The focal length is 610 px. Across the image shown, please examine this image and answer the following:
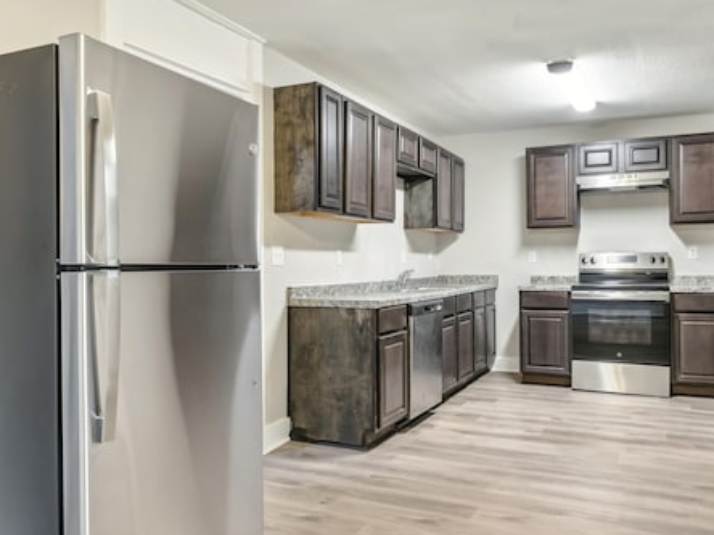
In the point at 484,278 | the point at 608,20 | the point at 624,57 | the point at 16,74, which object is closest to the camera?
the point at 16,74

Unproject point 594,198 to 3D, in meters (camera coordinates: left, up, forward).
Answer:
(-2.26, 0.66, 5.74)

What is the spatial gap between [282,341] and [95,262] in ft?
7.67

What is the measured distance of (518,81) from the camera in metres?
4.39

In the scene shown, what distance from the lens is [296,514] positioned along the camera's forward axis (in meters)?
2.74

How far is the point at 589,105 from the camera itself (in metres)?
4.84

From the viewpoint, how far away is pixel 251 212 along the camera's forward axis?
2110mm

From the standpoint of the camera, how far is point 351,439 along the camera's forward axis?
368 cm

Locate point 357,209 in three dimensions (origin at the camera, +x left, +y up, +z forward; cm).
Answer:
(-1, 38, 408)

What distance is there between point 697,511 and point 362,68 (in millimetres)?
3189

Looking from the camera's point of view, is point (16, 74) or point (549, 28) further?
point (549, 28)

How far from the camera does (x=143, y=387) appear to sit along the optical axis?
1720 mm

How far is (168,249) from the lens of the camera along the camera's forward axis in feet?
5.89

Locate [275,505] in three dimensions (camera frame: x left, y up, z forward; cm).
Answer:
(37, -110, 285)

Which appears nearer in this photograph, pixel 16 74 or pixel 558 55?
pixel 16 74

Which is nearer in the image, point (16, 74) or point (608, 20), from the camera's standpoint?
point (16, 74)

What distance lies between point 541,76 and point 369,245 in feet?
5.95

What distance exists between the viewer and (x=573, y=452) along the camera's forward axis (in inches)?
139

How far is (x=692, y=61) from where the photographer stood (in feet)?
12.9

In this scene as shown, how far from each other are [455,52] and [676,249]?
3061 millimetres

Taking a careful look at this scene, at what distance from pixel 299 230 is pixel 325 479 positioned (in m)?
1.60

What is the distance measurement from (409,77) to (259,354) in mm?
2828

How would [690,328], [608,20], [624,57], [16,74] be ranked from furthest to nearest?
[690,328] → [624,57] → [608,20] → [16,74]
